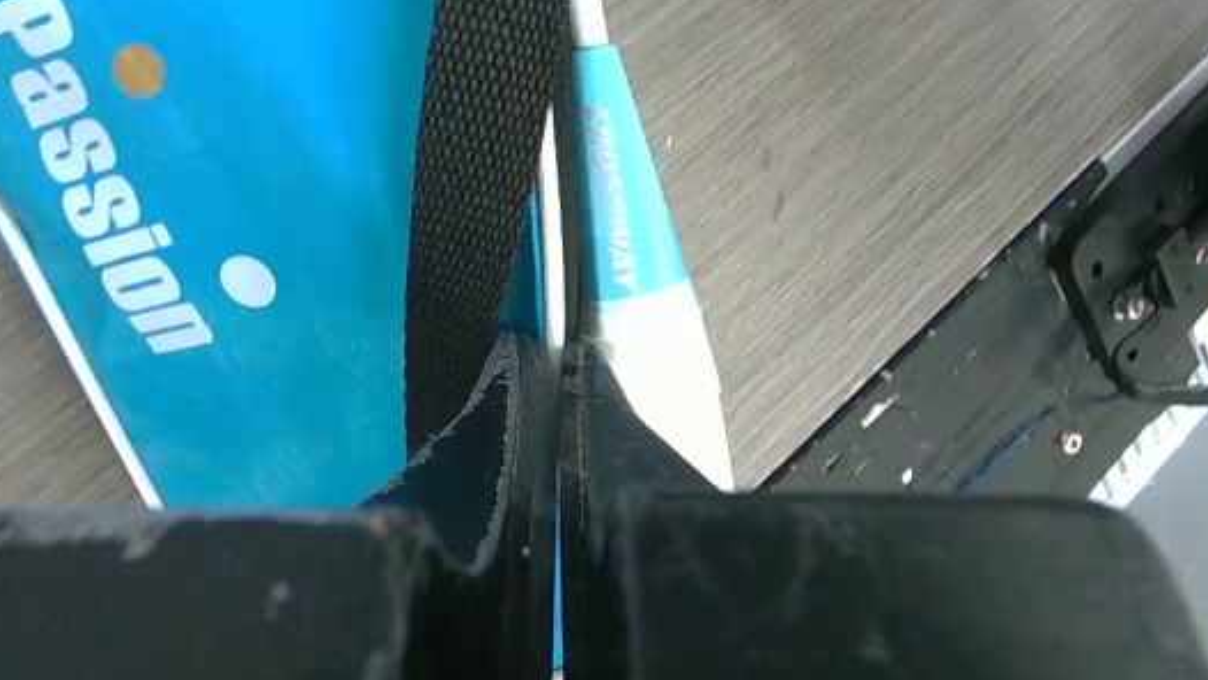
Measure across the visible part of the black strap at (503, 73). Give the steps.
Physical size ≈ 2.0 cm
Opposite edges: (427, 64), (559, 80)
Size in pixels = √((559 − 427)² + (80 − 64)²) = 133 px
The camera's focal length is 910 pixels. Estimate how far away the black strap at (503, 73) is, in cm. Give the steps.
Depth = focal length × physical size ÷ size in pixels = 910 × 2.0 ÷ 133 = 13.7 cm
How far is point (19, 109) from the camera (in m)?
0.173
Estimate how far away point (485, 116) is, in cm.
13.7
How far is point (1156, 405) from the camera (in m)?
0.353
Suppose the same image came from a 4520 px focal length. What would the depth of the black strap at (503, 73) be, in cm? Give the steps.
Depth = focal length × physical size ÷ size in pixels = 4520 × 2.0 ÷ 133 = 68.0 cm
